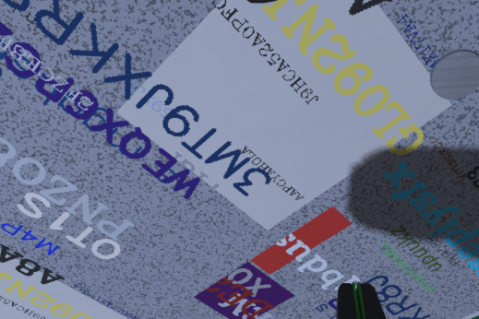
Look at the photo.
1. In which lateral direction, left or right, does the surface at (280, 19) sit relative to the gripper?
left
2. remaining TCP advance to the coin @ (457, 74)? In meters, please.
0.064 m
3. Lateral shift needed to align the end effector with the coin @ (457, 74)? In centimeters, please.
right by 4.2 cm
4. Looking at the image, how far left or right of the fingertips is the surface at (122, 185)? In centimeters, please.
left by 9.5 cm
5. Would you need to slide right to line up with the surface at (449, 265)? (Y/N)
Y
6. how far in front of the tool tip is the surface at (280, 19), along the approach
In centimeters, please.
6.6 cm
